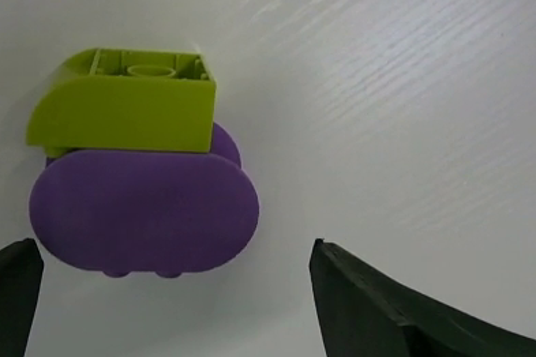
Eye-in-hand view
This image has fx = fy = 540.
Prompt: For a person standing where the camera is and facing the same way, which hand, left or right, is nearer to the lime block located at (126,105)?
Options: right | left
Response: left

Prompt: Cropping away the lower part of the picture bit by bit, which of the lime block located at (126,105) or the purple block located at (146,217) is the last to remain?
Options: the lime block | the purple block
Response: the lime block

